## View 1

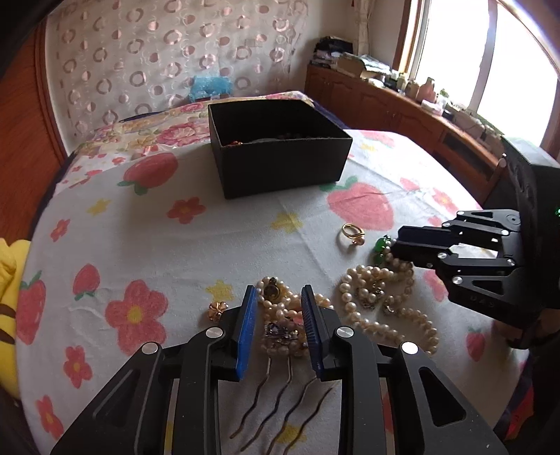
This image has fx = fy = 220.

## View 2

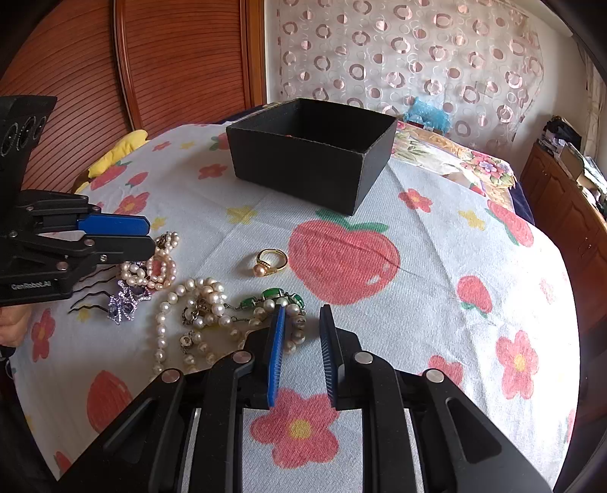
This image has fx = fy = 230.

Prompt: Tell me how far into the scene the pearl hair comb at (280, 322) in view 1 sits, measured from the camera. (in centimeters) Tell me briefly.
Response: Roughly 11.8 centimetres.

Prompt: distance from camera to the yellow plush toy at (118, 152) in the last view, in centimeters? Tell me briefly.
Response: Maybe 43.3 centimetres.

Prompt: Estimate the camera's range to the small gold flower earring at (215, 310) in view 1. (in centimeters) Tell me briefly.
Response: About 12.8 centimetres.

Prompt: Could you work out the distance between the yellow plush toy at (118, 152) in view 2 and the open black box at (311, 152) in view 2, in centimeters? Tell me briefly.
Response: I'd say 60.6 centimetres.

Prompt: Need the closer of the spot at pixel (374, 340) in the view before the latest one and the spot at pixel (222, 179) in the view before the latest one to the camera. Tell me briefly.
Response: Looks like the spot at pixel (374, 340) in the view before the latest one.

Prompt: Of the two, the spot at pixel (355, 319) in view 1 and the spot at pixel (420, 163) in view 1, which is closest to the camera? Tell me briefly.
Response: It looks like the spot at pixel (355, 319) in view 1 is nearer.

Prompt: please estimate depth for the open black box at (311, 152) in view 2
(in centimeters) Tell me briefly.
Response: Around 15.6 centimetres.

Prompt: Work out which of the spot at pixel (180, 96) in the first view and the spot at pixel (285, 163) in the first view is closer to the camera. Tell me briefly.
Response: Should be the spot at pixel (285, 163) in the first view.

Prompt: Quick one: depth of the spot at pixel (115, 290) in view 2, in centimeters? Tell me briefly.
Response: Looks like 13.6 centimetres.

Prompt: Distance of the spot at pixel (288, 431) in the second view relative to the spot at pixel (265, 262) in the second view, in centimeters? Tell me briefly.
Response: Estimated: 10.2 centimetres.

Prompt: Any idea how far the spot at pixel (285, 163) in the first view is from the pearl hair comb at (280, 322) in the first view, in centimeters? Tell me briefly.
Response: That's roughly 13.2 centimetres.

